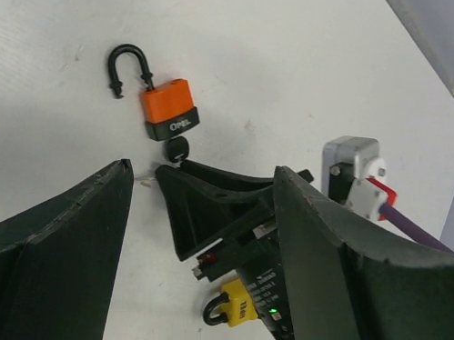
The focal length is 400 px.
What forward distance along the gripper's axis separates the fingertips from the lock at (x=169, y=108)? Use millimetres. Say it as you would aloud. Answer: one hundred thirty-eight millimetres
how much left or right till im lined up with the lock at (x=169, y=108)
Use millimetres. Say it as you would aloud. Answer: left by thirty-four millimetres
